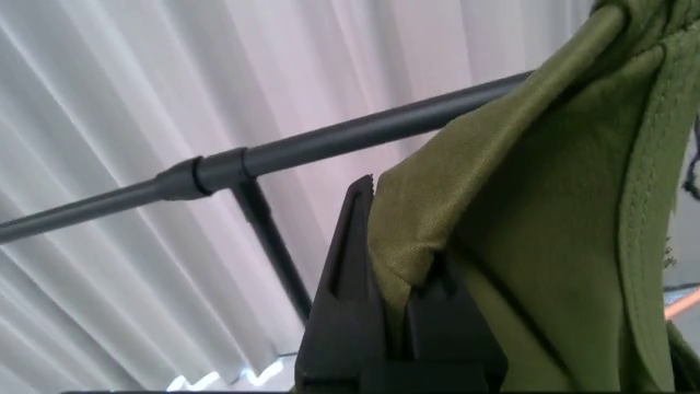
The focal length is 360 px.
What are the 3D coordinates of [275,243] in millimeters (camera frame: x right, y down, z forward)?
(-70, 45, 356)

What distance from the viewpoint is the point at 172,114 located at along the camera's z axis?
0.995 metres

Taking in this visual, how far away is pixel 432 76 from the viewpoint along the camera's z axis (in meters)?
0.923

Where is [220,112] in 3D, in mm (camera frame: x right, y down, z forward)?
(-344, -241, 980)

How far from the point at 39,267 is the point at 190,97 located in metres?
0.917

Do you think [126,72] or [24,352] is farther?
[24,352]

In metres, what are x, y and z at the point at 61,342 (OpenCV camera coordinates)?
(-1.103, 0.559, 1.373)

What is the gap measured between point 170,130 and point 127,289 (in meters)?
0.681

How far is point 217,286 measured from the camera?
4.379 ft

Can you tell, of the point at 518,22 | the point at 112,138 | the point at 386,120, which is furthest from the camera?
the point at 112,138

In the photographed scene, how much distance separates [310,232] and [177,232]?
461mm

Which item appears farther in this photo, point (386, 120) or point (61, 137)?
point (61, 137)

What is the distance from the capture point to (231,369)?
1.507 meters

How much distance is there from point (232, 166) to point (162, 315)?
1306mm

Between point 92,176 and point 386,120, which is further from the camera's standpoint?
point 92,176

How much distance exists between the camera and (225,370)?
149.9 cm

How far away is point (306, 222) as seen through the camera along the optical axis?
1.166m

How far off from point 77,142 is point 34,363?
1.094 meters

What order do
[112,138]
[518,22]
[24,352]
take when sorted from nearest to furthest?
[518,22], [112,138], [24,352]

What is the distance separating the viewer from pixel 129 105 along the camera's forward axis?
1003mm

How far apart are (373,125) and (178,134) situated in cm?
91.4

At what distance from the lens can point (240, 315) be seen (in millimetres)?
1414

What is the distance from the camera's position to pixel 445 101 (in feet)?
0.866
